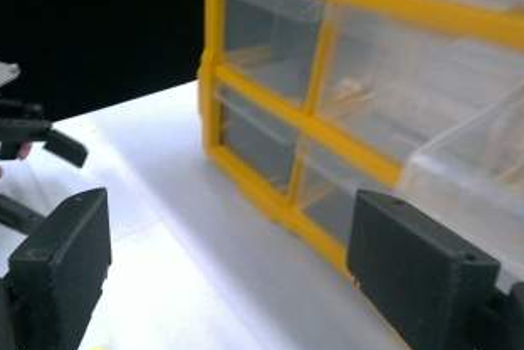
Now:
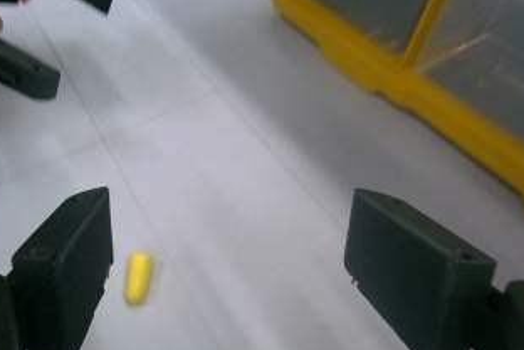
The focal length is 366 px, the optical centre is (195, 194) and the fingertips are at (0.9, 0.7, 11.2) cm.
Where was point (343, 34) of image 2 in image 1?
[251, 179]
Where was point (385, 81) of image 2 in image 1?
[279, 214]
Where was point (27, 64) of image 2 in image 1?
[25, 214]
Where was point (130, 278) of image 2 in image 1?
out of view
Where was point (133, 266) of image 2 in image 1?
out of view
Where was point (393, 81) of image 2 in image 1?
[284, 216]
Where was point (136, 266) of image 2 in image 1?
out of view
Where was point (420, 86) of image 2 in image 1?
[300, 220]
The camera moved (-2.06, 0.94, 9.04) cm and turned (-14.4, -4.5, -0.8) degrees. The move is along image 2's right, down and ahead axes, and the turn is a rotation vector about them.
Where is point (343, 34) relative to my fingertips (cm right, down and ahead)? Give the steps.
In image 1: (251, 179)
Lens distortion: small
Corrected for the turn = (251, 179) rotated by (14.4, 4.5, 0.8) degrees = (285, 84)
Parallax in x = 285 − 343 = -58 px
Pixels from centre = 285 − 195 = 90 px
Depth = (focal length × move right − pixels from centre × move ahead) / parallax = (366 × (-2.06) − 90 × 9.04) / (-58) = (-753.96 − 813.6) / (-58) = -1567.56 / (-58) = 27.0 cm
Right of the camera = (x − centre x) × depth / focal length = (343 − 195) × 27.0 / 366 = 10.9 cm
Down from the camera = (y − centre y) × depth / focal length = (34 − 194) × 27.0 / 366 = -11.8 cm
Offset = (right, down, depth) − fingertips = (10.9, -11.8, 27.0) − (0.9, 0.7, 11.2) = (10.0, -12.5, 15.8) cm
If I closed now, would that point be between the fingertips? no
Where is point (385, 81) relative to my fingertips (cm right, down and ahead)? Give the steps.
In image 1: (279, 214)
Lens distortion: small
Corrected for the turn = (279, 214) rotated by (14.4, 4.5, 0.8) degrees = (312, 122)
Parallax in x = 312 − 385 = -73 px
Pixels from centre = 312 − 195 = 117 px
Depth = (focal length × move right − pixels from centre × move ahead) / parallax = (366 × (-2.06) − 117 × 9.04) / (-73) = (-753.96 − 1057.68) / (-73) = -1811.64 / (-73) = 24.8 cm
Right of the camera = (x − centre x) × depth / focal length = (385 − 195) × 24.8 / 366 = 12.9 cm
Down from the camera = (y − centre y) × depth / focal length = (81 − 194) × 24.8 / 366 = -7.7 cm
Offset = (right, down, depth) − fingertips = (12.9, -7.7, 24.8) − (0.9, 0.7, 11.2) = (12.0, -8.4, 13.6) cm
If I closed now, would that point be between the fingertips? no
